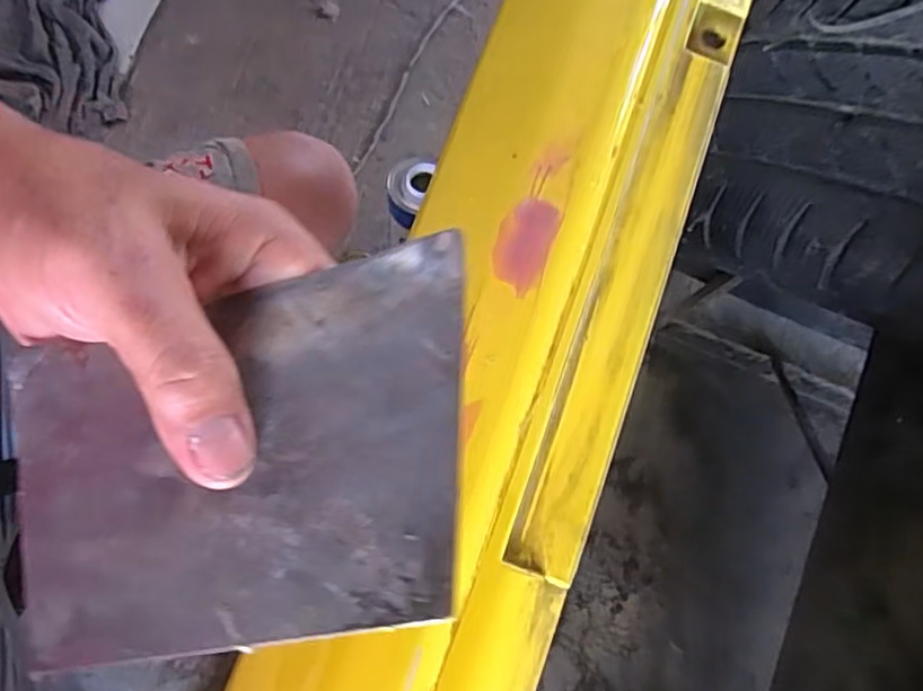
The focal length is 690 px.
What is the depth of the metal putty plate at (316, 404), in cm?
18.4
